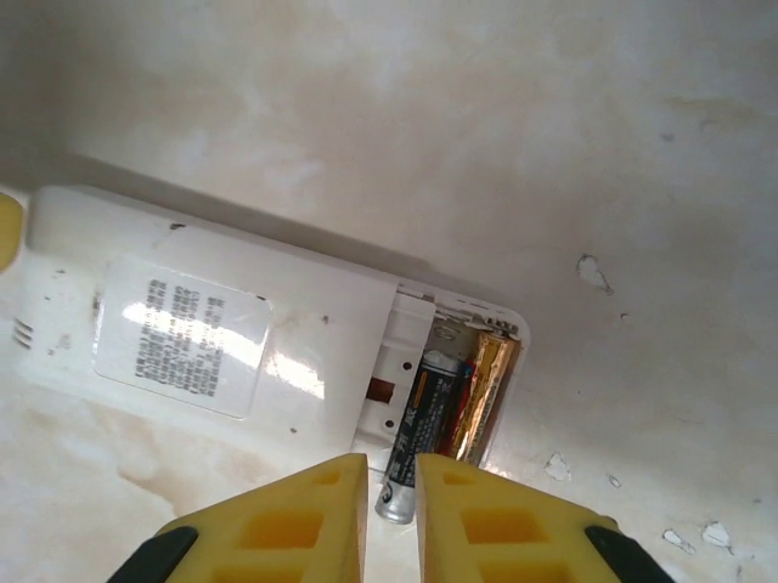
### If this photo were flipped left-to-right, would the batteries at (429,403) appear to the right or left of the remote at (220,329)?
left

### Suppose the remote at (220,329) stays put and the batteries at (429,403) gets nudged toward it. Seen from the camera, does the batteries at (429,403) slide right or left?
left

